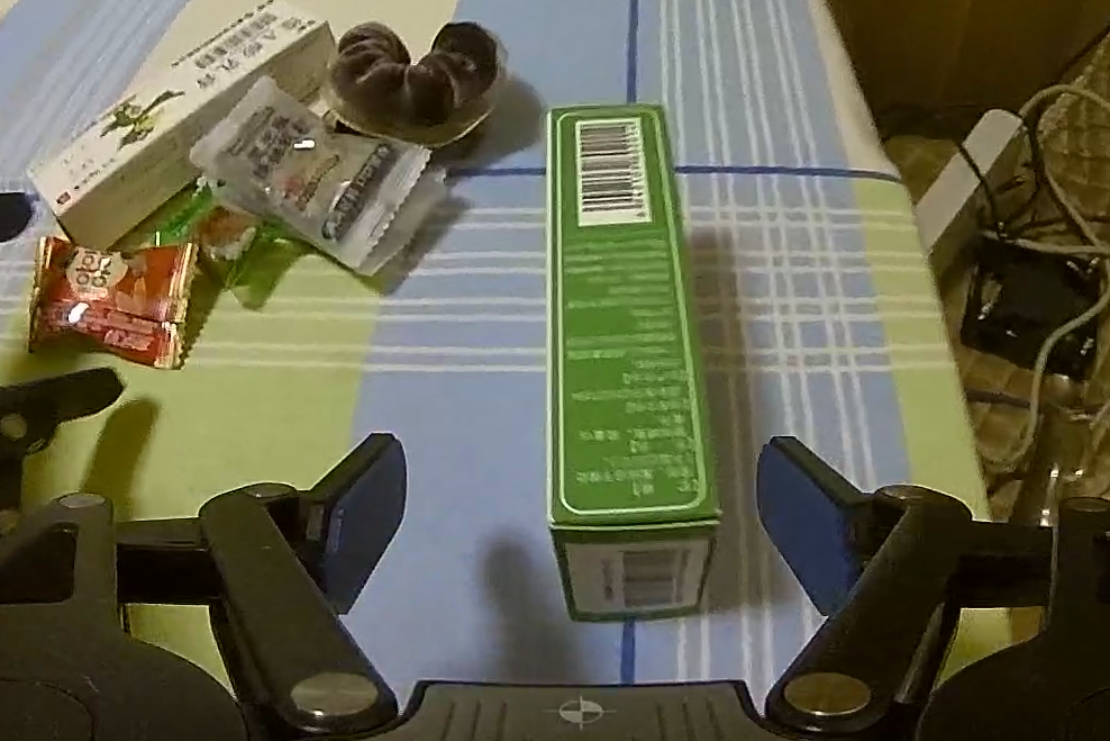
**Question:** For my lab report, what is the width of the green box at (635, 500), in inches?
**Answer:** 1.2 in.

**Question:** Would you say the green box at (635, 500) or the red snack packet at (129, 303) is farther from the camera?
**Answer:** The red snack packet.

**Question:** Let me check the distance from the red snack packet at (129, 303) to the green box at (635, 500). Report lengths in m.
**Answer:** 0.181 m.

